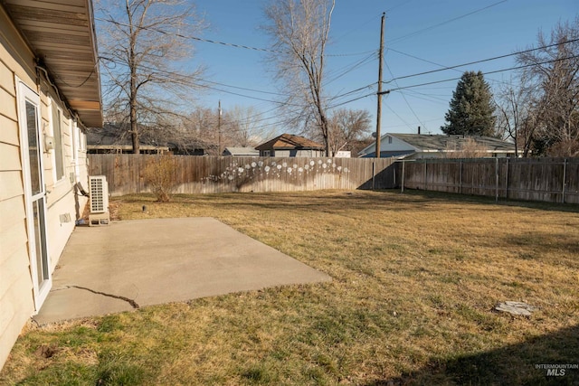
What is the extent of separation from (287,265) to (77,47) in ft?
11.2

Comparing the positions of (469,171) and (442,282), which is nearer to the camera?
(442,282)

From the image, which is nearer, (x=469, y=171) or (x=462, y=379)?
(x=462, y=379)

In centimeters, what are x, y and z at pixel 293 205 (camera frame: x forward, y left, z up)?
(1123, -13, -39)

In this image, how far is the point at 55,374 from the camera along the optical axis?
2105 millimetres

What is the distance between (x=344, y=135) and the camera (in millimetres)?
44500

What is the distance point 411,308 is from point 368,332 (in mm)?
674

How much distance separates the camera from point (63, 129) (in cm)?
641

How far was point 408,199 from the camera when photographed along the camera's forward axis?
43.2ft

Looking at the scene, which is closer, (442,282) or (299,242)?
(442,282)

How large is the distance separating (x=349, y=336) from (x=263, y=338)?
65 cm

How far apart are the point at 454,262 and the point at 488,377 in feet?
8.99

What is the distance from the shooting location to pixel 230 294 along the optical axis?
3.56 metres

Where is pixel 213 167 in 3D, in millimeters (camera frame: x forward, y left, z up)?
(15039, 3154, 1058)

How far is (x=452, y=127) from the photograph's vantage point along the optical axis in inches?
1487

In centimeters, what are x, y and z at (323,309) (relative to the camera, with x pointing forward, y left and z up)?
(323, -30, -105)

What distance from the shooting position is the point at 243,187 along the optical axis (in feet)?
51.4

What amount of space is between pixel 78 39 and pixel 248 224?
4725 millimetres

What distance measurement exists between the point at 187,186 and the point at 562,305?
13215 mm

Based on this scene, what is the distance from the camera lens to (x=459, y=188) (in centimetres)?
1504

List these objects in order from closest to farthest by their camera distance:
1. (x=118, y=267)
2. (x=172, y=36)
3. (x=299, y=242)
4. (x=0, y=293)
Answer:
(x=0, y=293)
(x=118, y=267)
(x=299, y=242)
(x=172, y=36)

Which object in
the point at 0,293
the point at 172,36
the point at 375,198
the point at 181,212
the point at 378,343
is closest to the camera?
the point at 0,293

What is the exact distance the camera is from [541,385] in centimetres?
218
